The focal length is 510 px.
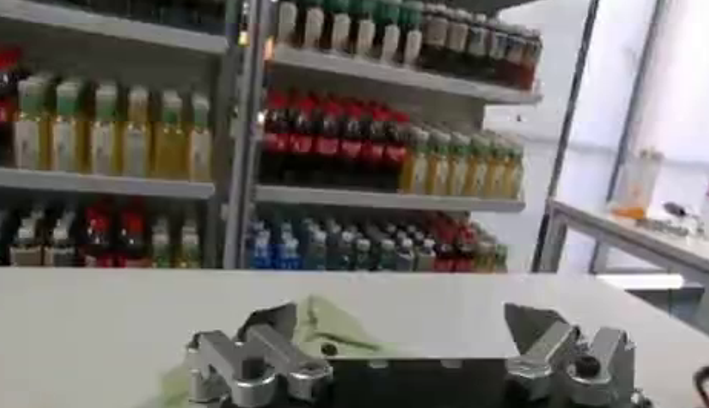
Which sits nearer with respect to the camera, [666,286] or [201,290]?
[201,290]

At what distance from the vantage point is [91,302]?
50.4cm

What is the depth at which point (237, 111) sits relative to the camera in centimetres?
118.2

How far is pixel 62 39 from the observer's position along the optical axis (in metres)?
1.34

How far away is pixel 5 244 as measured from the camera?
1184 millimetres

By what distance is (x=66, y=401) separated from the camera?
366 millimetres

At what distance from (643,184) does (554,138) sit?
3.245ft

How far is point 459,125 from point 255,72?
918 millimetres

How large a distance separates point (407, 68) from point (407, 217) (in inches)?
21.05

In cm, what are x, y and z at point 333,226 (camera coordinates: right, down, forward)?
(-6.1, 6.6, 153.5)

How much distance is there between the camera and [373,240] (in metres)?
1.56

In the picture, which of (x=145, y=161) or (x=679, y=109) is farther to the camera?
(x=679, y=109)

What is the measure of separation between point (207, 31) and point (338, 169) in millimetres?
491

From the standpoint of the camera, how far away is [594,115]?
241.0 centimetres

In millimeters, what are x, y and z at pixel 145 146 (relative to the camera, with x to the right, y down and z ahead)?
(-498, -138, 1219)

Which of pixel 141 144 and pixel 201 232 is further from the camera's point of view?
pixel 201 232

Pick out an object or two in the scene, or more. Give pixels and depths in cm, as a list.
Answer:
- T-shirt [327, 322]: 52.5 cm

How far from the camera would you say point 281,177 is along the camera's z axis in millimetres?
1379
